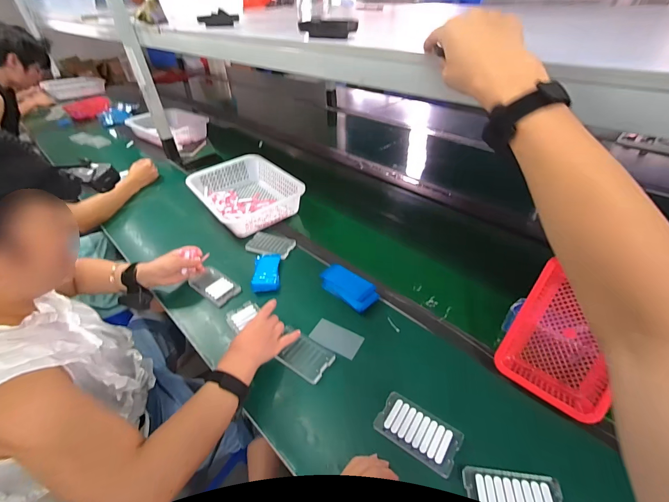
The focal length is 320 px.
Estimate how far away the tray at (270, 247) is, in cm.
87.3
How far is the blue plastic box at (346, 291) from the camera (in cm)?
73.2
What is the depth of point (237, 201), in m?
0.972
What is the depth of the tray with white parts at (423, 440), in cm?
50.7
